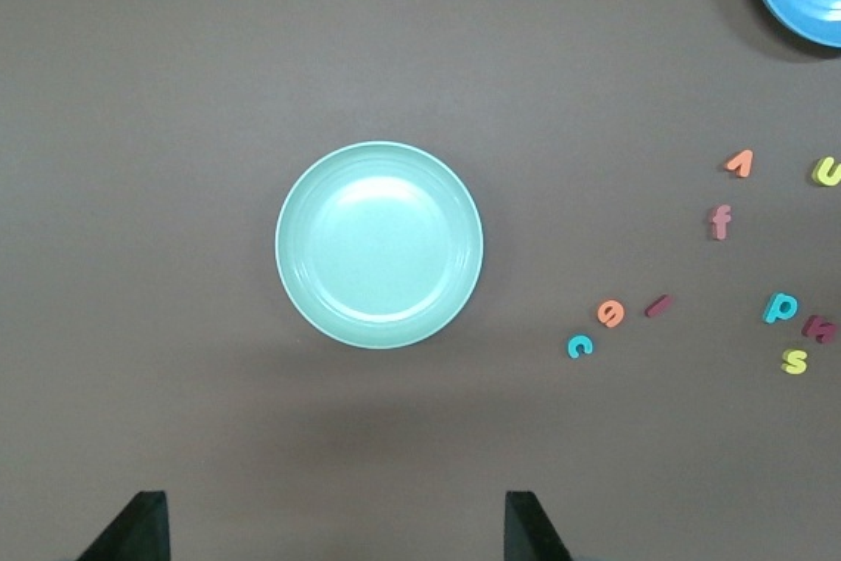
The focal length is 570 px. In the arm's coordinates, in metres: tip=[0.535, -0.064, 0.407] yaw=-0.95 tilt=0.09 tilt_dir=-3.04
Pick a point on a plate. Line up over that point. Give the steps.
Plate: at (377, 236)
Going straight down, the gripper lands at: (381, 284)
Gap right in the picture: about -0.003 m
Gap up in the picture: about 0.048 m
Picture right, in the arm's axes = (cos(yaw), sin(yaw)) = (cos(-0.95), sin(-0.95)) = (0.582, -0.813)
Picture up, in the arm's axes = (-sin(yaw), cos(yaw)) = (0.813, 0.582)
Move = gap right * picture right + gap up * picture up = -0.003 * (0.582, -0.813) + 0.048 * (0.813, 0.582) = (0.037, 0.030) m
Goal = tip + move = (0.535, -0.064) + (0.037, 0.030) = (0.572, -0.034) m
Distance to move = sqrt(0.037^2 + 0.030^2) = 0.048 m
Lined up before the move (within 0.02 m)? 0.048 >= 0.02, so no
